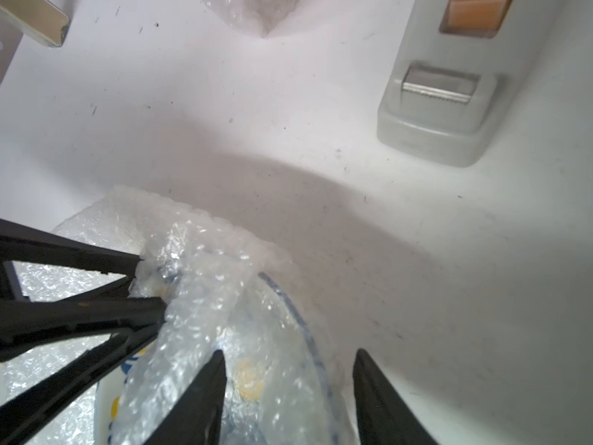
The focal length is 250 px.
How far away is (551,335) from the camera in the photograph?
106 millimetres

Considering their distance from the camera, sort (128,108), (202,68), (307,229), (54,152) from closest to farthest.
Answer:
(307,229) → (202,68) → (128,108) → (54,152)

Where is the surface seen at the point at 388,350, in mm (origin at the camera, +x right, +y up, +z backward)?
(46, -60, -127)

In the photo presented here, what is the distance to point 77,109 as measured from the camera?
275mm

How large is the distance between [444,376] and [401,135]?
107 millimetres

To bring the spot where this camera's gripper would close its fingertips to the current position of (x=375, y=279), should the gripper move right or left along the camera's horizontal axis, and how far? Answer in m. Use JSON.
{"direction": "right", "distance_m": 0.044}

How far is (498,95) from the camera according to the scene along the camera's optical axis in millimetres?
104

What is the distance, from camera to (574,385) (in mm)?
102

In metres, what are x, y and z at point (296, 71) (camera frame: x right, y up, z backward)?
(0.000, 0.097, -0.171)

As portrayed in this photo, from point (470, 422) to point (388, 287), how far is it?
0.061m

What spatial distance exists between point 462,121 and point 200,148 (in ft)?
0.553

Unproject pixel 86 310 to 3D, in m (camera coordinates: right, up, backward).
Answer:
(-0.077, -0.030, -0.089)

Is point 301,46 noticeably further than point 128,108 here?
No

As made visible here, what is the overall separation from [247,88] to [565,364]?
22.1 cm

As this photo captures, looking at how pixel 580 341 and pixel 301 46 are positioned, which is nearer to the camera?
pixel 580 341

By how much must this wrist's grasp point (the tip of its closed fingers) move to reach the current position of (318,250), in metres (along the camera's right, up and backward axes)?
(0.015, 0.035, -0.050)

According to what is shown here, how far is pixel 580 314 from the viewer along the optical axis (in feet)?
0.341

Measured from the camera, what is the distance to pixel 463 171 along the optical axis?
0.126m

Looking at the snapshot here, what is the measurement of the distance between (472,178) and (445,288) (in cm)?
5.1

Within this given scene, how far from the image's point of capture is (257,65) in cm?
18.5

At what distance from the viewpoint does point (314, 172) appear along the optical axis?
0.154 metres

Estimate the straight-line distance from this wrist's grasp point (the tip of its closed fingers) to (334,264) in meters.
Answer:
0.058

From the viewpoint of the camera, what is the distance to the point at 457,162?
0.401 ft

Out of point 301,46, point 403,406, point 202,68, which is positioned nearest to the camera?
point 403,406

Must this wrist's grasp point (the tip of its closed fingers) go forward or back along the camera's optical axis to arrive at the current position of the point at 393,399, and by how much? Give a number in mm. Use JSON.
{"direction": "back", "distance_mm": 25}

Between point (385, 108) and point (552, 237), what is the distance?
0.088 m
